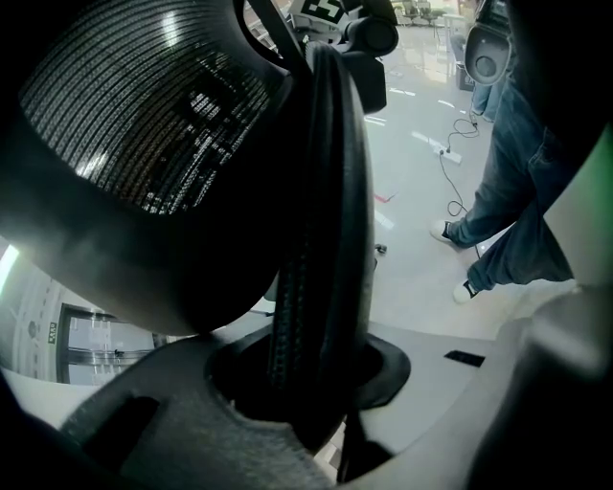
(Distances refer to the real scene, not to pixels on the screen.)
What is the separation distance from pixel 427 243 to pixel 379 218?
37.0 centimetres

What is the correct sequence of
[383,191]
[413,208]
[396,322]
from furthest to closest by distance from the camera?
1. [383,191]
2. [413,208]
3. [396,322]

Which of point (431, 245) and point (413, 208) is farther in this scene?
point (413, 208)

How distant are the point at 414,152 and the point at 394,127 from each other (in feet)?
1.244

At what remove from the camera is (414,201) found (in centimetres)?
87.9

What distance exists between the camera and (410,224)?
86.7cm

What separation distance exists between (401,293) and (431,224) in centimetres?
49.9

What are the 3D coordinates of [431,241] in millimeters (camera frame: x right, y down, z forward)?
(811, -10, 778)

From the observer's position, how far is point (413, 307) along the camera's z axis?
74.7 cm

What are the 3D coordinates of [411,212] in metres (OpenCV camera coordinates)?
(0.727, -0.213, 0.877)

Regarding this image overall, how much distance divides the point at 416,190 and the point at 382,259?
0.576 m

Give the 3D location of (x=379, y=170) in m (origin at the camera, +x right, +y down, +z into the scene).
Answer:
(0.593, -0.595, 1.045)

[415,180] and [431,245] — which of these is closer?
[431,245]

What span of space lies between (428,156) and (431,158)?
2.9 cm

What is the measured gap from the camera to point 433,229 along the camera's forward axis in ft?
2.522

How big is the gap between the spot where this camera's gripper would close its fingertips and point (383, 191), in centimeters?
115.4

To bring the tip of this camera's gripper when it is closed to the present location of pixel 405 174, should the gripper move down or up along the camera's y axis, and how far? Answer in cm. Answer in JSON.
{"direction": "up", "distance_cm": 58.7}

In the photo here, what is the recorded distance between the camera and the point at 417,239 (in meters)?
0.827

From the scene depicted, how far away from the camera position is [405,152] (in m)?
0.960

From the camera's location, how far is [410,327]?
72.3 cm

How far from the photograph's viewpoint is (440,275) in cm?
70.9

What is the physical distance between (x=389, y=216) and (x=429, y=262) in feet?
1.358

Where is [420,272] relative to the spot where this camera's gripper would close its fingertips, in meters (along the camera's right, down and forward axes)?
(0.707, 0.132, 0.667)

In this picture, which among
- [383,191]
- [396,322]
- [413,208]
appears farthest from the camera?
[383,191]

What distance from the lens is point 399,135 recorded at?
1.005m

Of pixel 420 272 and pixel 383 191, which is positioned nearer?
pixel 420 272
